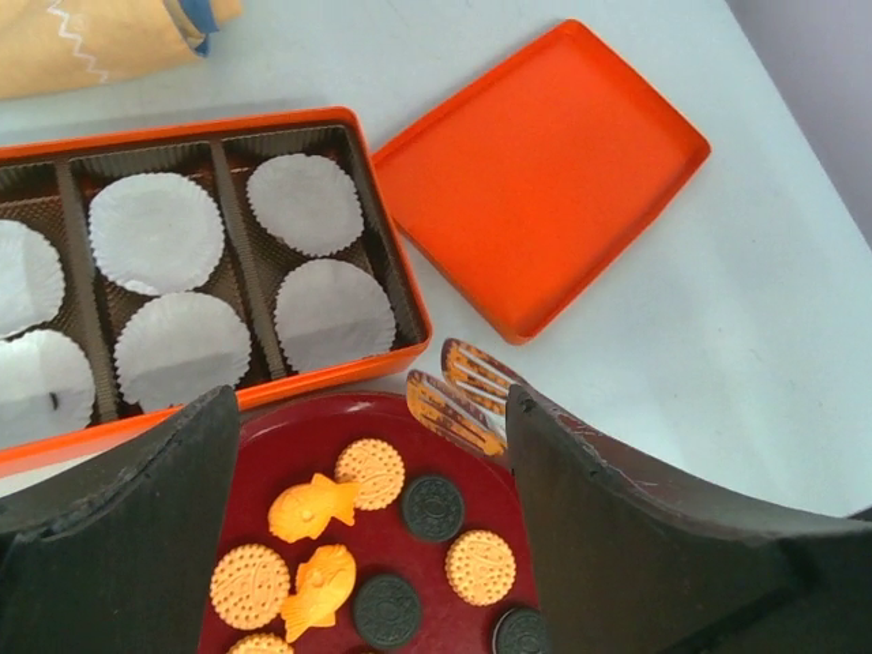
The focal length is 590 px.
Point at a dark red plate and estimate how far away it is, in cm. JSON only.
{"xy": [296, 439], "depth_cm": 40.6}
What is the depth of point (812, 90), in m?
0.674
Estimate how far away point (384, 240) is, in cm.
43.0
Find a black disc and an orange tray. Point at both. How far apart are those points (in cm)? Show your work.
Black disc: pixel (432, 497), depth: about 40.3 cm
Orange tray: pixel (537, 170), depth: about 53.9 cm
Offset across the image: about 28.4 cm
Depth offset = 53.9 - 40.3 = 13.6 cm
Distance = sqrt(offset across the image^2 + depth offset^2) = sqrt(28.4^2 + 13.6^2) = 31.5 cm
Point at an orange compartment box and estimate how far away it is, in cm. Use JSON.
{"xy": [32, 184], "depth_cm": 40.5}
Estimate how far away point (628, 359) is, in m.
0.494
